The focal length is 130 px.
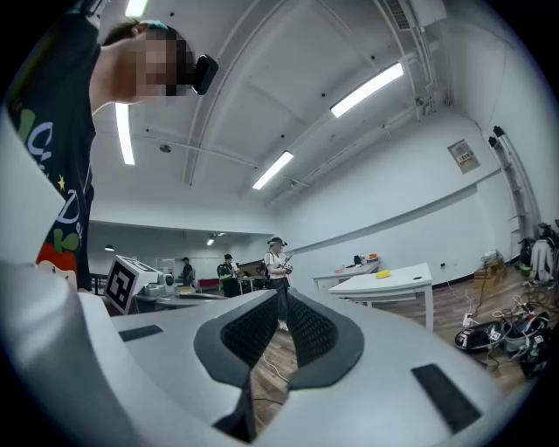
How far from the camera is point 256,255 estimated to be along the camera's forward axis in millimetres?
5575

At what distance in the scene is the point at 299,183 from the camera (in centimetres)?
346.7

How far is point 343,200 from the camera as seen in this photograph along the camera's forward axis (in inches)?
110.47

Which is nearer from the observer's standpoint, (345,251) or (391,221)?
(391,221)

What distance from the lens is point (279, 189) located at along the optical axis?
3.951m

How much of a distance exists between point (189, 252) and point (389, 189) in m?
6.921

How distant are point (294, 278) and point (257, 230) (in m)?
1.908

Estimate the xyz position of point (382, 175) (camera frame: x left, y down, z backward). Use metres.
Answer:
(-2.026, -0.946, -2.146)

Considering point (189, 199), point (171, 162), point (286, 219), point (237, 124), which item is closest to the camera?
point (237, 124)

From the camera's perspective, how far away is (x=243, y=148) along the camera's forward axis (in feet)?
8.276

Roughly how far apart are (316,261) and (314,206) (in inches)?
57.80

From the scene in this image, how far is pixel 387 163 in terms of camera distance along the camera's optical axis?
6.719 feet

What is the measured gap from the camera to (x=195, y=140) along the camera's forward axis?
6.722 ft

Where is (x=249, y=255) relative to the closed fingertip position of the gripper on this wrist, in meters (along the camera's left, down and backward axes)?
(1.344, 1.400, -5.565)

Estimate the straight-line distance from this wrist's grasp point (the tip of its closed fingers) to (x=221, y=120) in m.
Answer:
2.668

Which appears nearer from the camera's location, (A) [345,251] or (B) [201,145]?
(B) [201,145]

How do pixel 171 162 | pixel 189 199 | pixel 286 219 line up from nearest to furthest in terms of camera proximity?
pixel 171 162 → pixel 189 199 → pixel 286 219

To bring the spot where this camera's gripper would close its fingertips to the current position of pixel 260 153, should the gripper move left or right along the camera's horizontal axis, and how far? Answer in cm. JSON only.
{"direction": "left", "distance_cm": 41.7}

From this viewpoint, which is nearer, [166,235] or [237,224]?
[237,224]

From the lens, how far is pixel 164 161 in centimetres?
228.3

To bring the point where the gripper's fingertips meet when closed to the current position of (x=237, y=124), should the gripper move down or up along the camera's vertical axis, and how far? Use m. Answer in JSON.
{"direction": "up", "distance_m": 1.805}

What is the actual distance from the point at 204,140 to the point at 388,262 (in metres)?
4.160

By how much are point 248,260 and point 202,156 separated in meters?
4.516

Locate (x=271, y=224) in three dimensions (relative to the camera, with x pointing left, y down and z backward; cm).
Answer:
(29.3, 7.3, -445.0)

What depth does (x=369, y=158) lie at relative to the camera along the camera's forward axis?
232.5 cm

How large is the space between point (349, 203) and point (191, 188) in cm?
397.5

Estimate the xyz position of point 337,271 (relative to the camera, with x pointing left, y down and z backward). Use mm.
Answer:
(-1027, 878, -2156)
